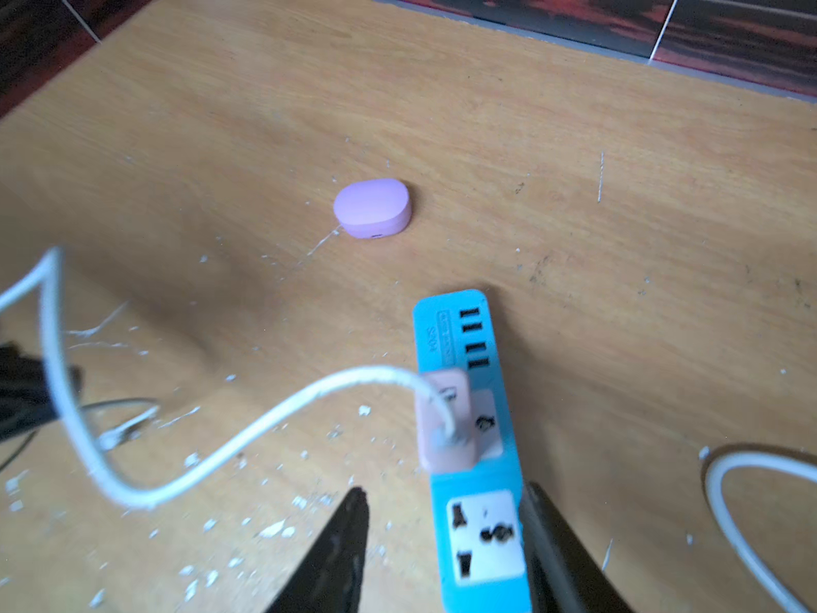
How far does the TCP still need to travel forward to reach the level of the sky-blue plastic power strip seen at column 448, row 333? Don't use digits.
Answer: twelve centimetres
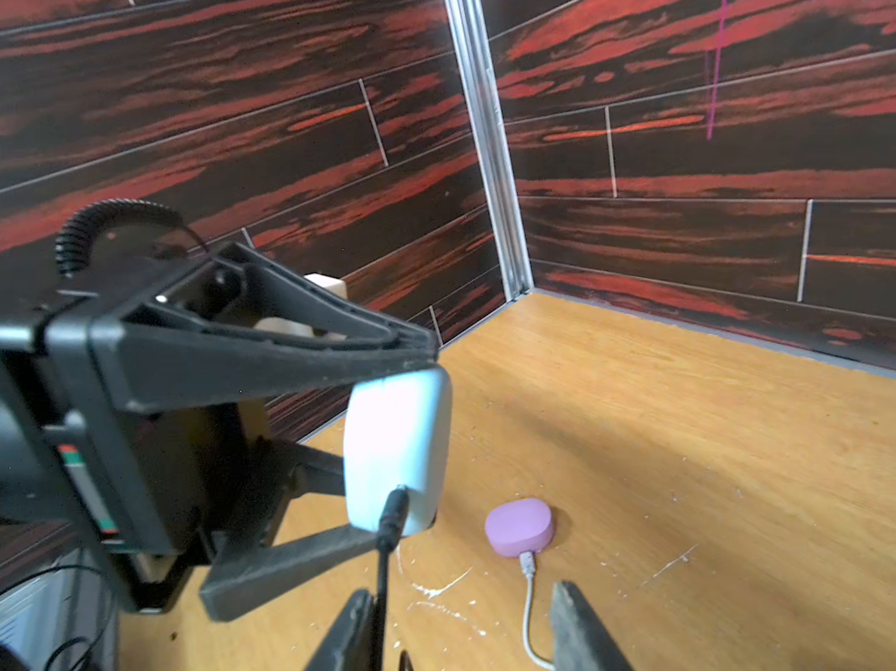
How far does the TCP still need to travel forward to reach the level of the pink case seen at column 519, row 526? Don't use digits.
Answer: twenty-one centimetres
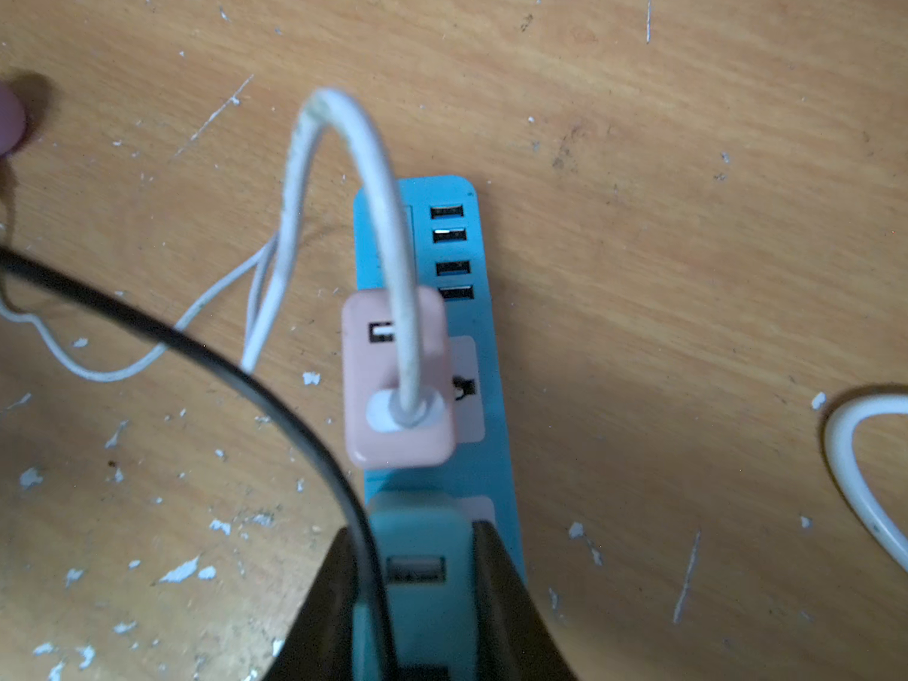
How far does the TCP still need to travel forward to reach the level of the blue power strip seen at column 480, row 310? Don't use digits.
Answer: seven centimetres
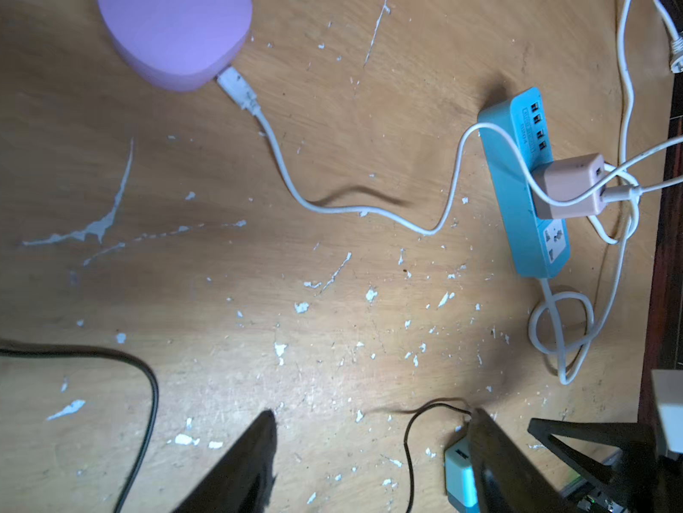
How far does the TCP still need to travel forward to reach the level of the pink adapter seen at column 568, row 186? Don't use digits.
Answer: sixteen centimetres
